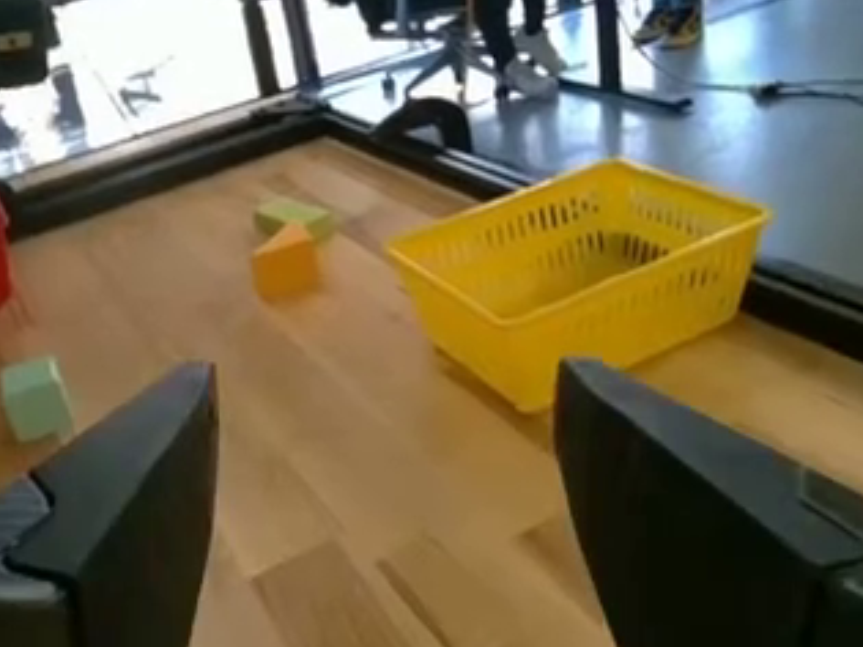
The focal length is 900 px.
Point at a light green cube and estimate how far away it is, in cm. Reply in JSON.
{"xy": [36, 404], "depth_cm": 45.7}
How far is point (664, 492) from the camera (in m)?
0.08
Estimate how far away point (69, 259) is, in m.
0.68
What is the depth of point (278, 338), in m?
0.51
